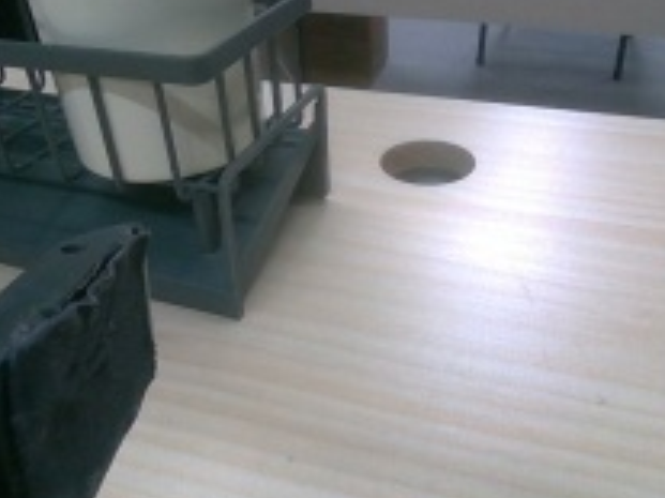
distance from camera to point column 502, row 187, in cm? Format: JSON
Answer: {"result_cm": 34.5}
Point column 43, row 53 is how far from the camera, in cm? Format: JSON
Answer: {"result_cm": 23.6}
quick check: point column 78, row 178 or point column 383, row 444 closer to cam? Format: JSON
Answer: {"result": "point column 383, row 444"}
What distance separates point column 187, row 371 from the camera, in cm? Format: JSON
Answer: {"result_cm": 25.2}
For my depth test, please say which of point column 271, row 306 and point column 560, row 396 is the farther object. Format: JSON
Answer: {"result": "point column 271, row 306"}
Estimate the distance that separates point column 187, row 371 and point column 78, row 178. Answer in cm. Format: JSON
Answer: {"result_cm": 11.8}
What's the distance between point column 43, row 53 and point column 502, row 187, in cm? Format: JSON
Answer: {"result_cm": 21.6}
